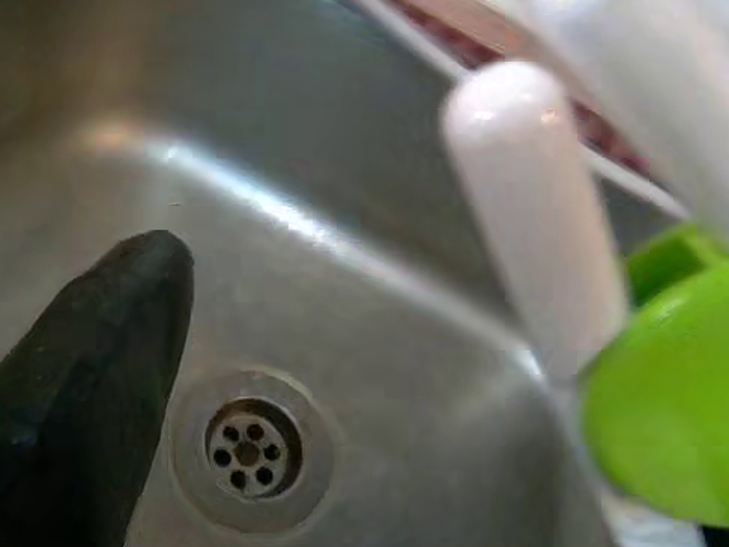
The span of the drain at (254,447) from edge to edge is 50 millimeters.
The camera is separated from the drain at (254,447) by 315 millimeters.
